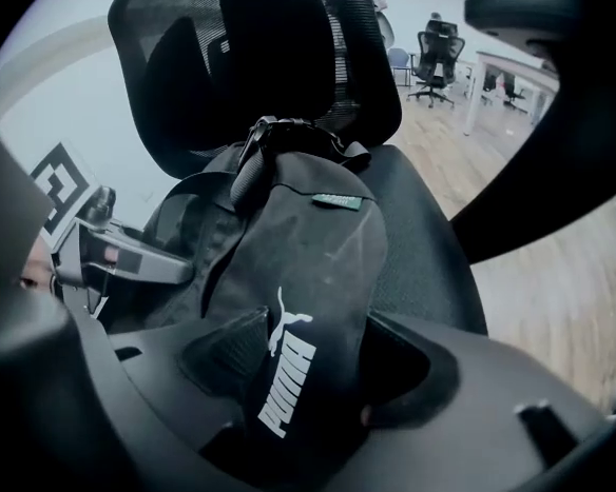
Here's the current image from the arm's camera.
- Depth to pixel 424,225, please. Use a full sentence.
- The z-distance from the camera to pixel 424,225 is 11.3 centimetres.
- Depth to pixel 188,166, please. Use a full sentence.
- The z-distance from the camera to pixel 188,166 is 26.5 centimetres.
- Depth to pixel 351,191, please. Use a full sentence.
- The z-distance from the camera to pixel 351,191 is 11.0 centimetres.
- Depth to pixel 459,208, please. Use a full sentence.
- The z-distance from the camera to pixel 459,208 is 59.3 centimetres.
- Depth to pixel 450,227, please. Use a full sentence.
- The z-distance from the camera to pixel 450,227 is 10.8 centimetres.
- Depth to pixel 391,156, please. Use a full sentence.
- The z-distance from the camera to pixel 391,156 is 17.2 centimetres.
